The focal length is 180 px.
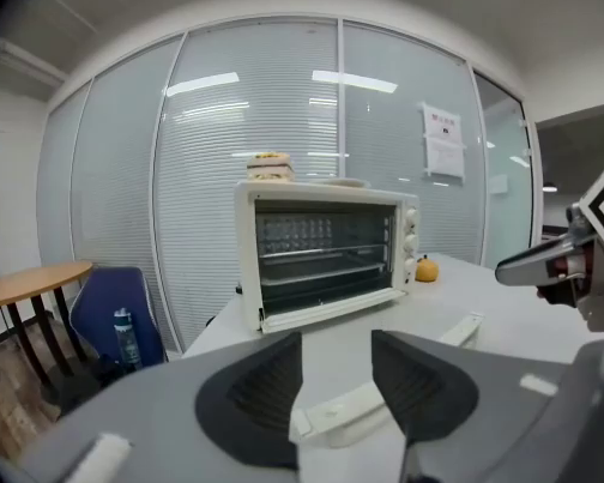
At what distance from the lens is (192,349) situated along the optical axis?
0.264 metres

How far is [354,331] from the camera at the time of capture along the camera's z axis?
1.005ft

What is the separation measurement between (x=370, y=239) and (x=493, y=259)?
202.3cm

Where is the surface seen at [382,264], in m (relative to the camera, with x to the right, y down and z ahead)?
(0.203, 0.058, 0.421)

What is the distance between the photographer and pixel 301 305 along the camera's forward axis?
37.2cm

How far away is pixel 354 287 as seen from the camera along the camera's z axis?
1.373 ft

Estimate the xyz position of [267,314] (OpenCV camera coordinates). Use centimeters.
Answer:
(-6.6, 13.5, 32.3)

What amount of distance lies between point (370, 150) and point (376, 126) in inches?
6.05

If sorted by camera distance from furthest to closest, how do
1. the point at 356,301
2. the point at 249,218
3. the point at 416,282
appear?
the point at 416,282
the point at 356,301
the point at 249,218

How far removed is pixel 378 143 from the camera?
2.817ft

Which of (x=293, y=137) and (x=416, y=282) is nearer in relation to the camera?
(x=416, y=282)

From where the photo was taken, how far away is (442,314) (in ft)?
1.004

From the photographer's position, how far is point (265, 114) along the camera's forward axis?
2.779 feet

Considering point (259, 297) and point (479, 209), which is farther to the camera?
point (479, 209)

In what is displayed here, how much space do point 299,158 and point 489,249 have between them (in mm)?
2039

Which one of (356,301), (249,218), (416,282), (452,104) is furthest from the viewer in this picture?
(452,104)

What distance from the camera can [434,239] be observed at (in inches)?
36.30

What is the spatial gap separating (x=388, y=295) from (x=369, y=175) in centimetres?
71.8

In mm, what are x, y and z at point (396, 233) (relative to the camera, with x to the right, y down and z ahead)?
(220, -21, 386)

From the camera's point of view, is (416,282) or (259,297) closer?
(259,297)

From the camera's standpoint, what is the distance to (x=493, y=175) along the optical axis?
108.8 cm

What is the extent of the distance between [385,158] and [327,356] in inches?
38.68

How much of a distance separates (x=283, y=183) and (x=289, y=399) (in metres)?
0.270
